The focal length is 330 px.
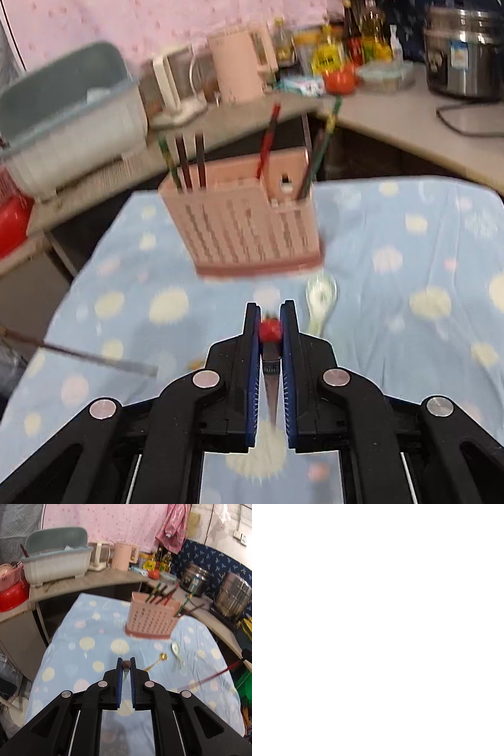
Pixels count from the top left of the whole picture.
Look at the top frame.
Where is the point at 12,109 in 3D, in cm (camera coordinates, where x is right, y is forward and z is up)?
(-67.1, 68.5, 37.6)

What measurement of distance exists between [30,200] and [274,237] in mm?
778

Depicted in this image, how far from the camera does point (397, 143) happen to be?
0.61 metres

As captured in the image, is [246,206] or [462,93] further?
[462,93]

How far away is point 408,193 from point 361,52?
770 millimetres

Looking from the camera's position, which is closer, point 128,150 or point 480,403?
point 480,403

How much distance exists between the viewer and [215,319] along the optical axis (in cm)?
42.0

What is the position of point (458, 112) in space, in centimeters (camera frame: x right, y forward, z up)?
(50.7, 65.8, 34.1)

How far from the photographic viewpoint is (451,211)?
1.419ft

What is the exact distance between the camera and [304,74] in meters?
1.01

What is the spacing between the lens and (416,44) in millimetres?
1024

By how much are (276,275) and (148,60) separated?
2.488ft

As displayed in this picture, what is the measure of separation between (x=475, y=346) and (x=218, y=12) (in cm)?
112.3

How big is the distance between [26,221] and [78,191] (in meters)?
0.24

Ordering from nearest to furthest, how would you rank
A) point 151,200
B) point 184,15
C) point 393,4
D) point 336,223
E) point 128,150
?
point 336,223
point 151,200
point 128,150
point 184,15
point 393,4

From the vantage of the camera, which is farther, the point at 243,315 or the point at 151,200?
the point at 151,200

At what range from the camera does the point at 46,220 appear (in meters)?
0.65

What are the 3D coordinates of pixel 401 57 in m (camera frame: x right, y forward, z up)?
(0.538, 0.981, 0.708)

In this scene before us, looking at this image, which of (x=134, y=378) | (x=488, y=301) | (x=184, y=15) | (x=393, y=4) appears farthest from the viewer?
(x=393, y=4)

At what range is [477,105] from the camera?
2.210ft

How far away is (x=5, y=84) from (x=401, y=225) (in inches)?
42.99

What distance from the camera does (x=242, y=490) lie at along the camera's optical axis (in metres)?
0.25

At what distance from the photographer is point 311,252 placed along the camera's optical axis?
431 millimetres
